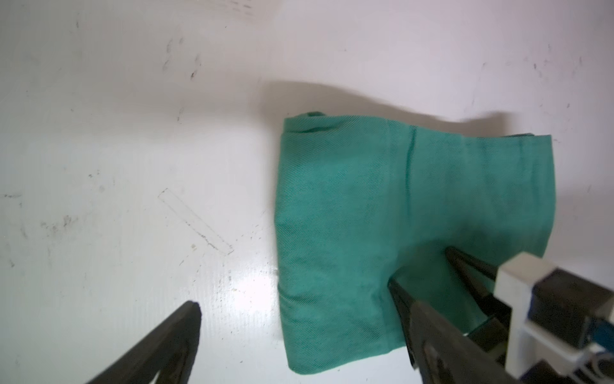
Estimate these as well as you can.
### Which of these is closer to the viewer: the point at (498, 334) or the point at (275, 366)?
point at (498, 334)

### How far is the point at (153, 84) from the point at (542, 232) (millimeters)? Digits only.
495

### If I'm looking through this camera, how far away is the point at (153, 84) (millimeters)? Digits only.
203

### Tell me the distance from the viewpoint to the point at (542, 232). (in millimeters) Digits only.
290

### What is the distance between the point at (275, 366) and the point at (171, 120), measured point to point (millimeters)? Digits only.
278

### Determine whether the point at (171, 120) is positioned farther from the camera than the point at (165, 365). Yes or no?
yes

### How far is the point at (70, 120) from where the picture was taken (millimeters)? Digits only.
190

